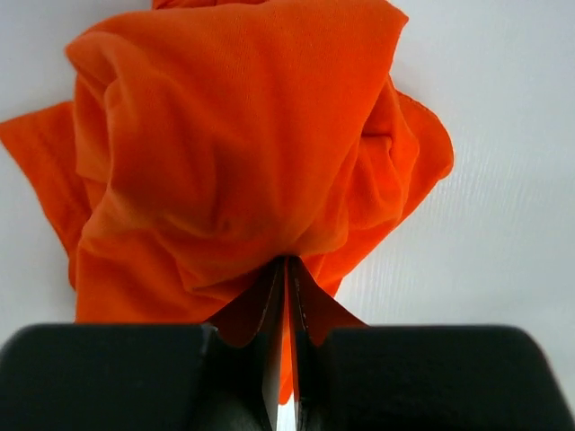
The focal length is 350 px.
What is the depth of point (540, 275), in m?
0.260
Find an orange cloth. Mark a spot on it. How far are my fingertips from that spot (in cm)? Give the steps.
Where the fingertips would meet: pixel (285, 261), depth: about 14.9 cm
Orange cloth: pixel (230, 136), depth: about 10.0 cm
Forward = object depth - fingertip depth = 10.0 - 14.9 = -4.9 cm
Right of the fingertips: about -1.5 cm
Down from the fingertips: about -4.1 cm
Straight-line distance = sqrt(forward^2 + right^2 + down^2) = sqrt((-4.9)^2 + (-1.5)^2 + (-4.1)^2) = 6.6 cm
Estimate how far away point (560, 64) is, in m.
0.210
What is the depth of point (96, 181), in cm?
15.7
